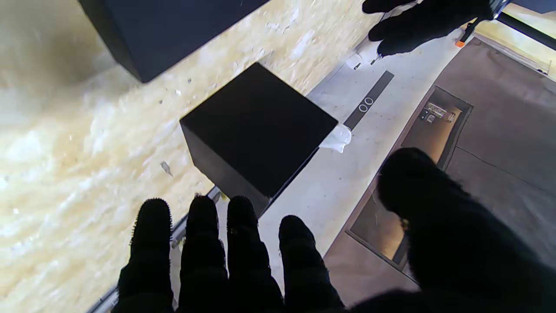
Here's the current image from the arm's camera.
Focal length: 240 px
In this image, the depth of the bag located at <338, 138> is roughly 31.5 centimetres.
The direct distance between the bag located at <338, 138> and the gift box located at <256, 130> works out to 11.0 centimetres.
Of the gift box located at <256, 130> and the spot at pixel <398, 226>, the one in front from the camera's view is the gift box located at <256, 130>.
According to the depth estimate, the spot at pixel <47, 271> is 27.3 centimetres from the camera.
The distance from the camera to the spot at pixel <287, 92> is 32.2 centimetres.
